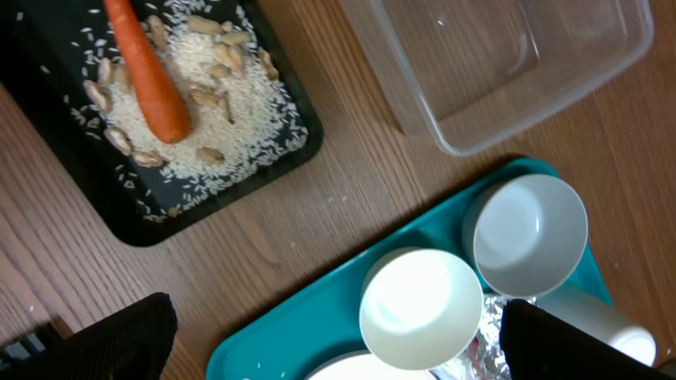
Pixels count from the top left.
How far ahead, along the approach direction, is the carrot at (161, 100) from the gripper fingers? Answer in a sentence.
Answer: The forward distance from the fingertips along the tool axis to the carrot at (161, 100) is 7.7 inches.
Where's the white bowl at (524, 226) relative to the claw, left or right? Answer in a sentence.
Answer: Aligning the TCP with the white bowl at (524, 226) requires a shift to the right.
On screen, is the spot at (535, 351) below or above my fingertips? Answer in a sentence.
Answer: In the picture, the spot at (535, 351) is below the fingertips.
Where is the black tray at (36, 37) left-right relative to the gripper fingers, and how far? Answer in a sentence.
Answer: For the fingers to line up with the black tray at (36, 37), the hand should shift 9.4 inches to the left.
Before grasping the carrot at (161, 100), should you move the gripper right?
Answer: No.
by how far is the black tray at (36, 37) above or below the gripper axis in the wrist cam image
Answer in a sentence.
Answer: Looking through the wrist camera, the vertical separation between the gripper's forward line and the black tray at (36, 37) is 2.5 inches up.
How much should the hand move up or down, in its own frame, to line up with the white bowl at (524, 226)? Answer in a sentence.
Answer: For the arm to point straight at the white bowl at (524, 226), its up/down shift in the end effector's frame is 4.8 inches down.
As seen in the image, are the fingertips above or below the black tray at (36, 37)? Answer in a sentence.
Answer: The fingertips appear below the black tray at (36, 37) in the image.
